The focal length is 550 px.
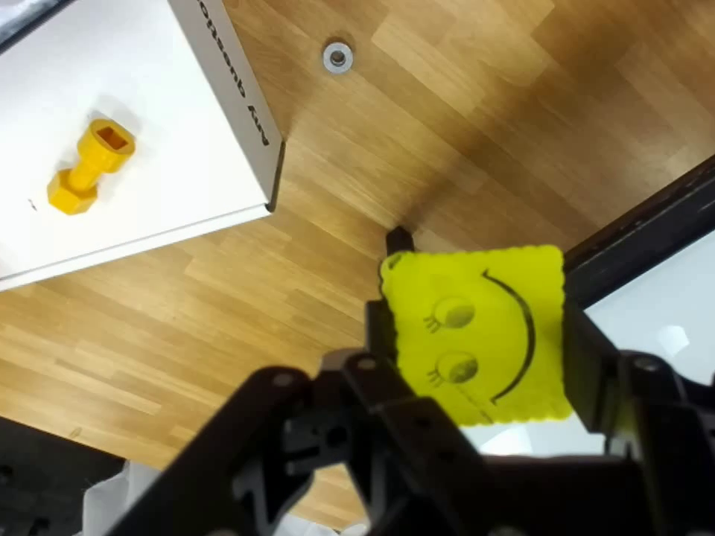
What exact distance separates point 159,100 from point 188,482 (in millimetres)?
318

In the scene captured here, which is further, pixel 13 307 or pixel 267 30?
pixel 13 307

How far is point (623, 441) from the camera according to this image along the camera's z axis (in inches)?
4.19

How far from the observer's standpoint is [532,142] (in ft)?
1.615

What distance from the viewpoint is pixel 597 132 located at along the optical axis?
483 mm

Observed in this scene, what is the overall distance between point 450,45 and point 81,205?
30.4 cm

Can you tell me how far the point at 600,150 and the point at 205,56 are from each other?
351 mm

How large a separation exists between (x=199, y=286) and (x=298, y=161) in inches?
7.83

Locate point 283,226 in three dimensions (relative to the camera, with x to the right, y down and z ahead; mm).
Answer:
(-75, -42, 559)

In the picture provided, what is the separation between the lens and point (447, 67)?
0.448 metres

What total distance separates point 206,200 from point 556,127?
307 millimetres

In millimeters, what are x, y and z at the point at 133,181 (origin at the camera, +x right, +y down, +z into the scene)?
(-160, -62, 397)

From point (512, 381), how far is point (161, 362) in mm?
611

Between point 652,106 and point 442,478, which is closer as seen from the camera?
point 442,478

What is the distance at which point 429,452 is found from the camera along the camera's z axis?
3.48 inches

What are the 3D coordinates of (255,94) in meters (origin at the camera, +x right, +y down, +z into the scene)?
(-0.081, -0.137, 0.438)

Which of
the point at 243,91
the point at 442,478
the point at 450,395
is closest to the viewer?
the point at 442,478

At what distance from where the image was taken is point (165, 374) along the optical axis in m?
0.703

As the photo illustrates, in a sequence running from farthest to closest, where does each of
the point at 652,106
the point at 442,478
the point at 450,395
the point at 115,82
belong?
the point at 652,106
the point at 115,82
the point at 450,395
the point at 442,478

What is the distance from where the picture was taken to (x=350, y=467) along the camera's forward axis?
0.124 m

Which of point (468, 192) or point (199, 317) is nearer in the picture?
point (468, 192)

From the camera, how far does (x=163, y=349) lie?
0.676 m

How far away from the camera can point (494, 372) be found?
0.157 m
